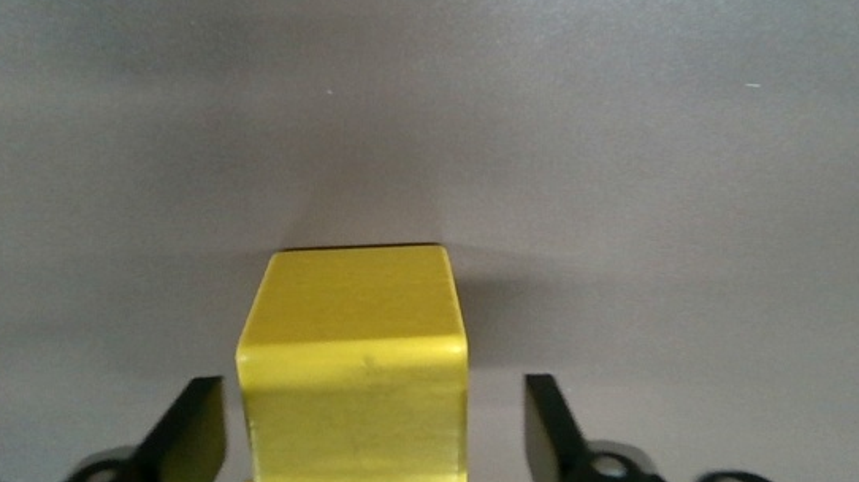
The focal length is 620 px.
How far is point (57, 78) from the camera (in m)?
0.16
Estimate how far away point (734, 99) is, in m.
0.16
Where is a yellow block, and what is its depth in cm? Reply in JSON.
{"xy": [352, 348], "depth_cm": 13.0}
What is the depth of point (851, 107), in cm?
16.5
